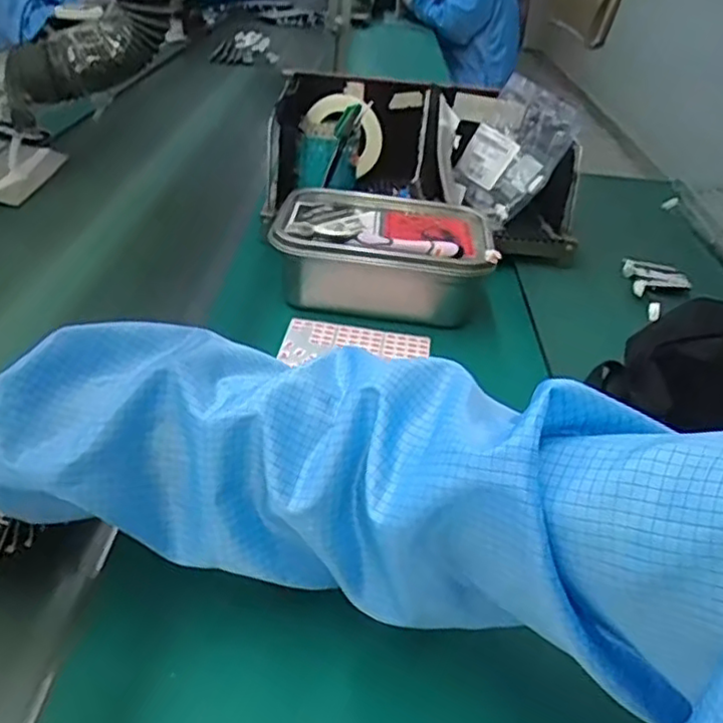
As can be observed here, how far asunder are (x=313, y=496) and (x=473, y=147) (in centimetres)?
69.6

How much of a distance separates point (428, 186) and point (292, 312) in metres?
0.371

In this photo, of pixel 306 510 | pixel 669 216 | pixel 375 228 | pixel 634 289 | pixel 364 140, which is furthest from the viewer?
pixel 669 216

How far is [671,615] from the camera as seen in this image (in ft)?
0.831

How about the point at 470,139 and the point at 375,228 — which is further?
the point at 470,139

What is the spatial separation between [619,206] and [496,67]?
1689 mm

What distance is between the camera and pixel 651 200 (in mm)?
1070

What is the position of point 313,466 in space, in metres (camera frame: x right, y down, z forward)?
(-0.025, 0.054, 0.350)

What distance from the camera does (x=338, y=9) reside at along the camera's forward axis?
49.90 inches

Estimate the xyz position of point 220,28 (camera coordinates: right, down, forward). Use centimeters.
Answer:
(-45.1, -106.4, 216.1)

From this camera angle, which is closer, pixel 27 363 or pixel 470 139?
pixel 27 363

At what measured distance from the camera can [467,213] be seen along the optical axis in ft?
2.663

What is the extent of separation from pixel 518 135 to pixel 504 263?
0.705ft

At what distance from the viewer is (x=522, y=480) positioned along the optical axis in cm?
27.5

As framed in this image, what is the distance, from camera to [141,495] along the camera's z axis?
14.59 inches

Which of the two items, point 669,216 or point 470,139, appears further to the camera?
point 669,216

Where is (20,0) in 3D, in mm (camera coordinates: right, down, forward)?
(-909, -963, 1804)

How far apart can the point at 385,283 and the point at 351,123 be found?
265 millimetres

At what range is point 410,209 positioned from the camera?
0.807 m

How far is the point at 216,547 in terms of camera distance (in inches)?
14.75

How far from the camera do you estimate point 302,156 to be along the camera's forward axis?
2.777ft

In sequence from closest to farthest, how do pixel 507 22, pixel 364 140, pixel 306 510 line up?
1. pixel 306 510
2. pixel 364 140
3. pixel 507 22

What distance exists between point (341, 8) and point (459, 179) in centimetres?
59.3
